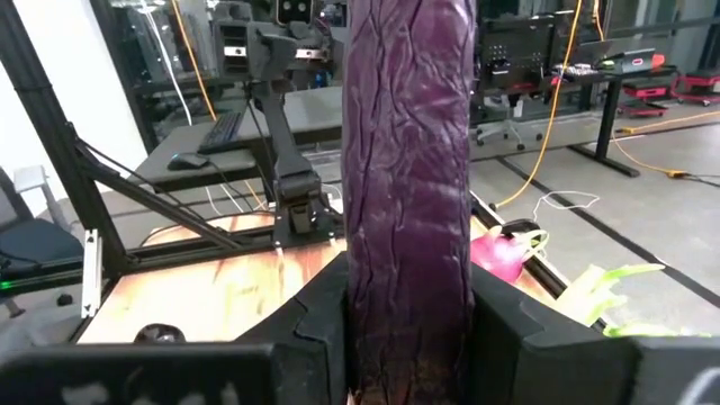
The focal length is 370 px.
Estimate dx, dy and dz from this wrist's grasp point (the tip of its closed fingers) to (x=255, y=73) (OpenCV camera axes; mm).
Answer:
(-139, -167, 309)

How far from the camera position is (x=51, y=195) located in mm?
1512

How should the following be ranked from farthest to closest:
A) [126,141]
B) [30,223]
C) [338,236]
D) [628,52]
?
[126,141] → [628,52] → [30,223] → [338,236]

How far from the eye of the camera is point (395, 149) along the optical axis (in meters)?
0.07

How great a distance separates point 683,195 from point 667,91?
2.47m

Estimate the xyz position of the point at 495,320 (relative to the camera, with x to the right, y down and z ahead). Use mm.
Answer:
(24, 22, 66)

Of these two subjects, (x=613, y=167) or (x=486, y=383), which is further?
(x=613, y=167)

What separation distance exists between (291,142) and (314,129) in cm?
35.3

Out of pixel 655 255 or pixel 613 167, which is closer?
pixel 655 255

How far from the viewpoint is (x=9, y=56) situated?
51.3 centimetres

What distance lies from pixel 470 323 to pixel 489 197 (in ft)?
9.04

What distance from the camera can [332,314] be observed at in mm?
66

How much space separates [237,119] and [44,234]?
40.21 inches

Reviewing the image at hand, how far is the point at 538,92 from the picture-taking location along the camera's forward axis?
235.9 centimetres

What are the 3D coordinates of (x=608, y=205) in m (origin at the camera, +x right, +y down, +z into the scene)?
(1.627, 0.021, 2.437)

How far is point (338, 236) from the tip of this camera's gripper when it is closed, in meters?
0.64

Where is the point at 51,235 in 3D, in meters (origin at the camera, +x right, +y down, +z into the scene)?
(-1.336, 0.141, 1.520)

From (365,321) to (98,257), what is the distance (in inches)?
29.22

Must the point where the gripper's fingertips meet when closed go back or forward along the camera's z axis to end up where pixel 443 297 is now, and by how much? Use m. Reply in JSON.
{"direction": "back", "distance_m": 0.035}

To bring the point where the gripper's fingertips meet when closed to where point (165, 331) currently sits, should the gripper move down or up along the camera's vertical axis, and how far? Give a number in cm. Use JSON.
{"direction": "down", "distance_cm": 15.5}

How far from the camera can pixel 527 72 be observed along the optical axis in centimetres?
230.7

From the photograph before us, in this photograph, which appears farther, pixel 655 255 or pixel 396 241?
pixel 655 255

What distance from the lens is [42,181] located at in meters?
1.44

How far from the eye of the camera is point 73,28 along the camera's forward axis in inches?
108.38

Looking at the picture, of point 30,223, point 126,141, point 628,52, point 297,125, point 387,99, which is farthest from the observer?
point 126,141

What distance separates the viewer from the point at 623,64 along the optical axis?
2.46 meters

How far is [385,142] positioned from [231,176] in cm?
103.5
